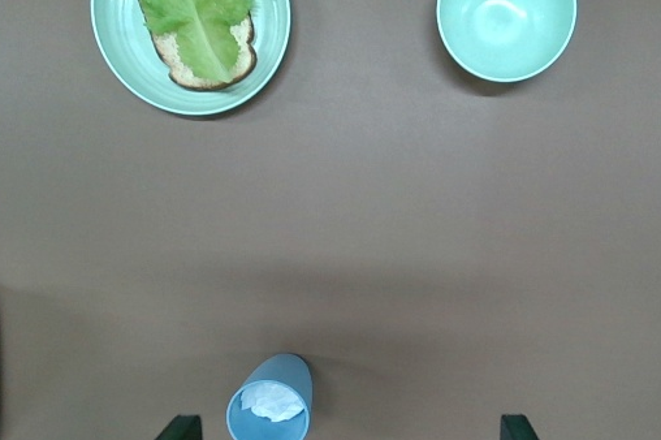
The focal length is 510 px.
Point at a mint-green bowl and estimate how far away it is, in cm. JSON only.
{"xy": [506, 8], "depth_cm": 51.7}
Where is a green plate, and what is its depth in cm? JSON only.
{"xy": [112, 21], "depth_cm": 50.7}
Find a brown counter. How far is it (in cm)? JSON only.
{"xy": [551, 255], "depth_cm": 56.7}
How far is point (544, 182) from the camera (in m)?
0.555
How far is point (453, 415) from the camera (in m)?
0.595
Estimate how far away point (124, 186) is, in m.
0.547
